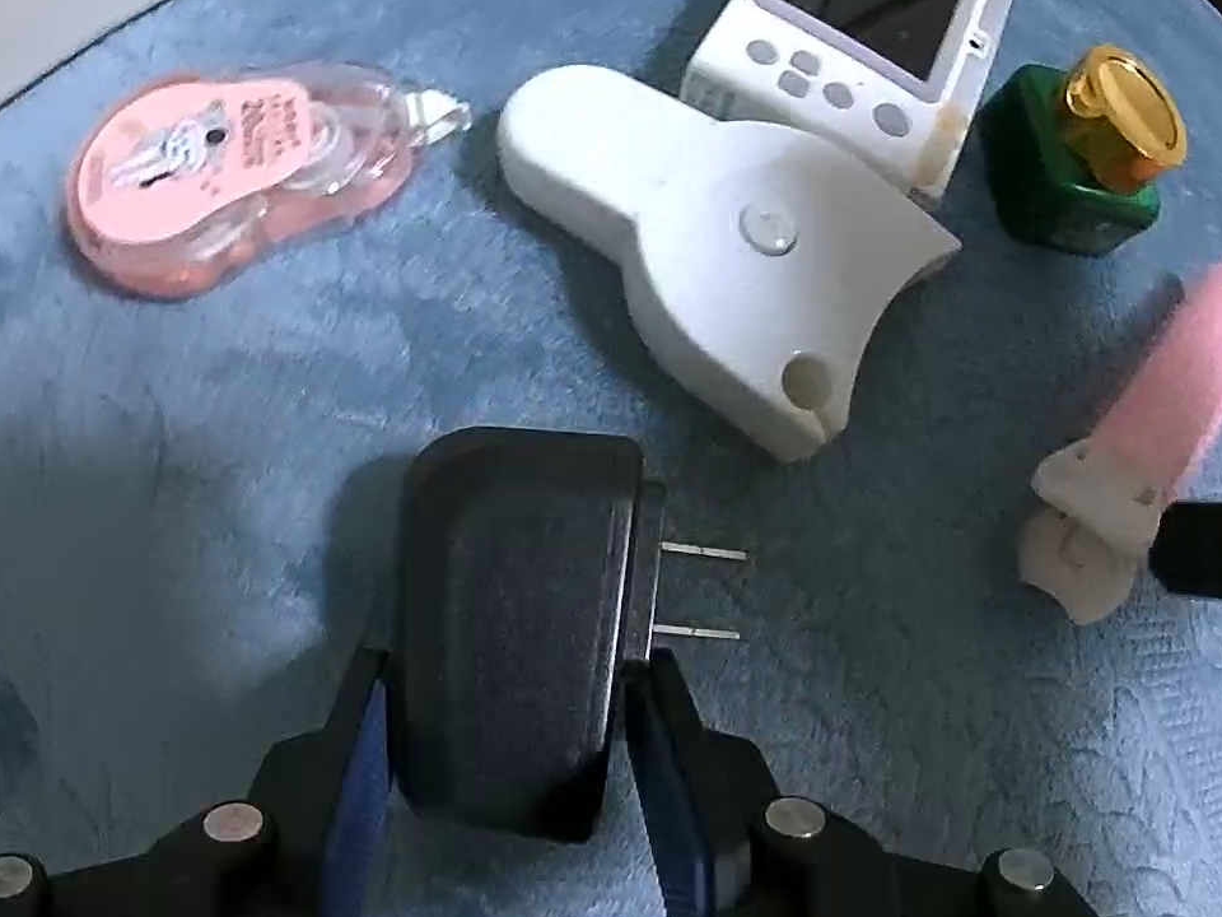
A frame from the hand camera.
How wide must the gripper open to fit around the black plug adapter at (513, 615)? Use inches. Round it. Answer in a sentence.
The black plug adapter at (513, 615) is roughly 1 in across.
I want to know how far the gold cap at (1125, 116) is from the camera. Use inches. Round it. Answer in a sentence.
Relative to the camera, the gold cap at (1125, 116) sits at a depth of 4 in.
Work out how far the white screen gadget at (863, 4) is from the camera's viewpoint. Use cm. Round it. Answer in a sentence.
Relative to the camera, the white screen gadget at (863, 4) sits at a depth of 13 cm.
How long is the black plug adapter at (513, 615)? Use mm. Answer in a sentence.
From one end to the other, the black plug adapter at (513, 615) is roughly 54 mm.
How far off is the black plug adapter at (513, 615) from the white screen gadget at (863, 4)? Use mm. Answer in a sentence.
From the white screen gadget at (863, 4) to the black plug adapter at (513, 615) it is 138 mm.
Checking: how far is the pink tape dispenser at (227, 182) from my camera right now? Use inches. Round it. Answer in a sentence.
Along the camera's viewing axis, the pink tape dispenser at (227, 182) is 5 in out.
